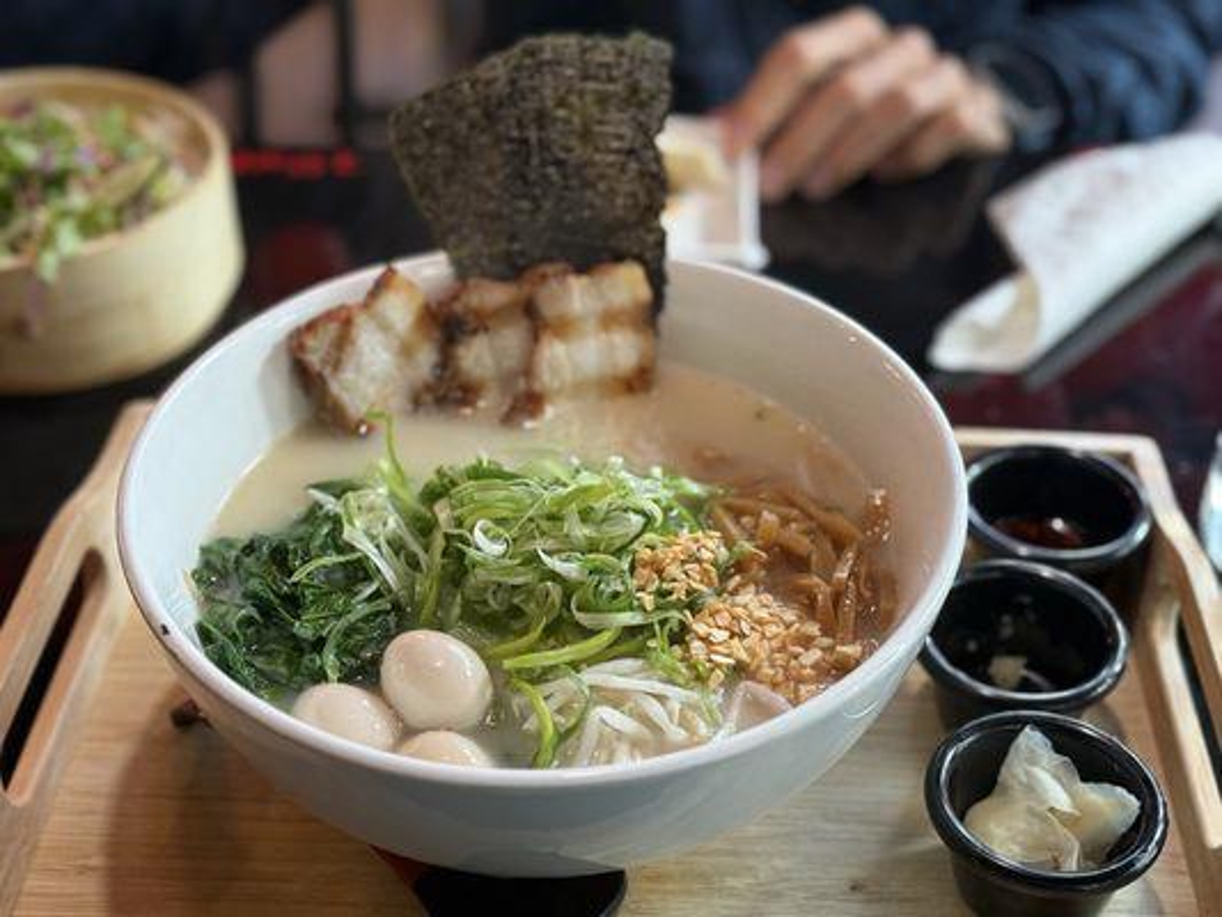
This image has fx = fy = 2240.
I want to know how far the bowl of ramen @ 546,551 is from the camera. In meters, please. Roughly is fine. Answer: 0.59
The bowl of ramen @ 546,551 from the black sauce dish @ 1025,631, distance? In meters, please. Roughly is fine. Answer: 0.15
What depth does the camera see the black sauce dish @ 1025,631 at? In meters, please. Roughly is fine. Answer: 0.65
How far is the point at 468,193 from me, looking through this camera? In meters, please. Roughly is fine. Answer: 0.68
